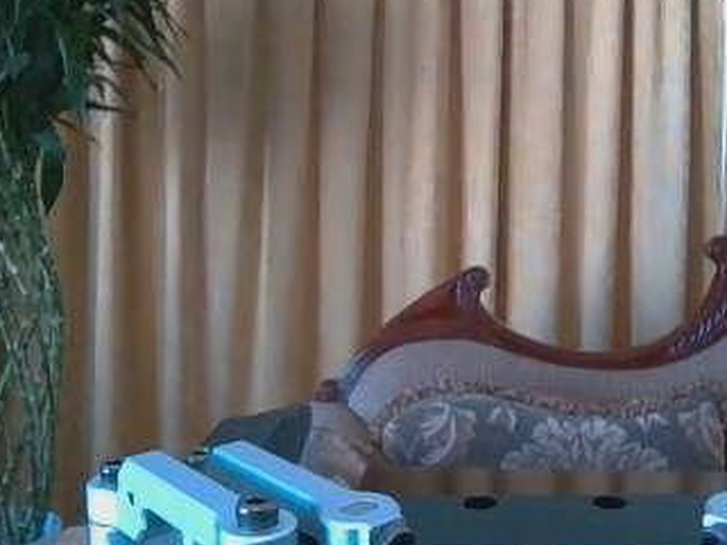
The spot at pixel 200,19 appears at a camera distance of 2560 millimetres.
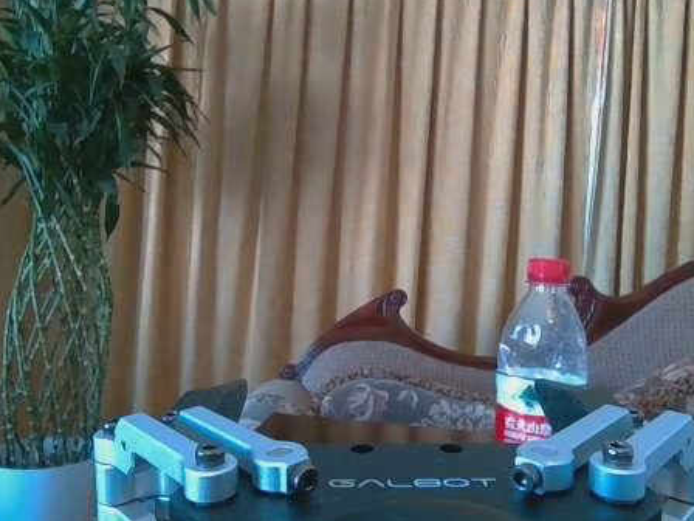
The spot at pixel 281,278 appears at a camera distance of 2523 millimetres.
